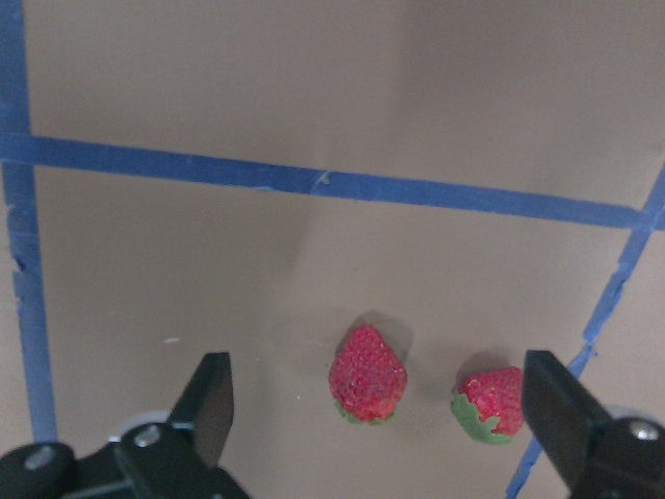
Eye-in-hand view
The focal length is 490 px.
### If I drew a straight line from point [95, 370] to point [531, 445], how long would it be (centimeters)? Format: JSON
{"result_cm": 21.7}

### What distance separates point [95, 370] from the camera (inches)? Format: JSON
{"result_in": 7.7}

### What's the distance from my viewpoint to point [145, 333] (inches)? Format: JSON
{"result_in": 7.5}

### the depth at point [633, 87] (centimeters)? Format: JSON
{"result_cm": 17.5}

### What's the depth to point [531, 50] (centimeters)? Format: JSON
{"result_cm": 16.4}

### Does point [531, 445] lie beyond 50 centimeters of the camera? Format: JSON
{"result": false}

